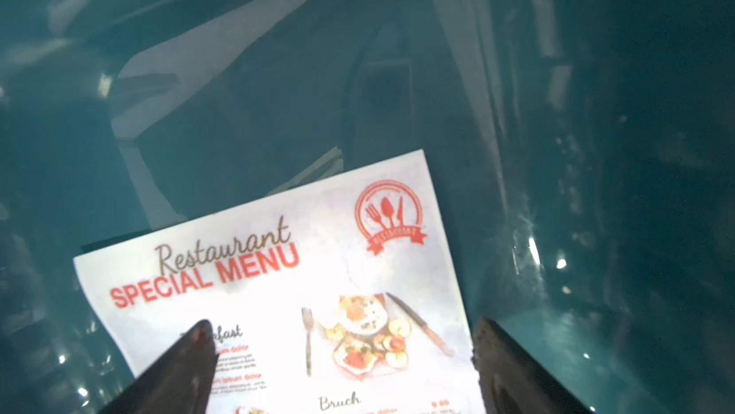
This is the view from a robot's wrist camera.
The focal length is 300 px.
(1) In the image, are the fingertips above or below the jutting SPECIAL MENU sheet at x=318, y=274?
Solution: below
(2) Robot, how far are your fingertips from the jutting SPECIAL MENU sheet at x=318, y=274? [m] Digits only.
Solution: 0.023
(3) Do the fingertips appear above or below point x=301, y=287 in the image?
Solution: below
